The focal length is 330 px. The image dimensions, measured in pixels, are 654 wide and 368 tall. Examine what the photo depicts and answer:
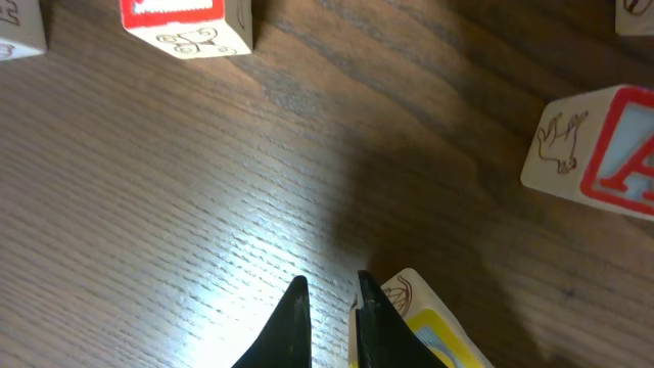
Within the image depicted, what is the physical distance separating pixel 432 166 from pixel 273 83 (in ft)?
0.21

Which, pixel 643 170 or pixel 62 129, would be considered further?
pixel 62 129

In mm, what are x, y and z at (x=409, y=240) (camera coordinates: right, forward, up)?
(30, 118, -21)

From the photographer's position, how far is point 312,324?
12.4 centimetres

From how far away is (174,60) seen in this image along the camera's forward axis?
119mm

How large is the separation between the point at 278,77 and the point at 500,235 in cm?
9.6

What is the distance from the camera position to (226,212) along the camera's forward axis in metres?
0.12

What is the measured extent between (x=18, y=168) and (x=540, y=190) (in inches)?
7.63

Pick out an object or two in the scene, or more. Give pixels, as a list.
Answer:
- yellow-faced cube (429, 332)

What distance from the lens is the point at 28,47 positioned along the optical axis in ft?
0.38

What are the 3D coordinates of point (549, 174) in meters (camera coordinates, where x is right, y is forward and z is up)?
(0.066, 0.097, 0.002)

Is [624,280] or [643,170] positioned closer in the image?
[643,170]

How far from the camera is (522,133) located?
0.11 metres

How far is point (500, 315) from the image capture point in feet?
0.39

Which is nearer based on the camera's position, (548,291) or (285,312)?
(285,312)

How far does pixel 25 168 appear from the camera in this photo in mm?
128

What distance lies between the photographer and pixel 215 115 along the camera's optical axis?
12.0cm

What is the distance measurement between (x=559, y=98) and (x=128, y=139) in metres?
0.15
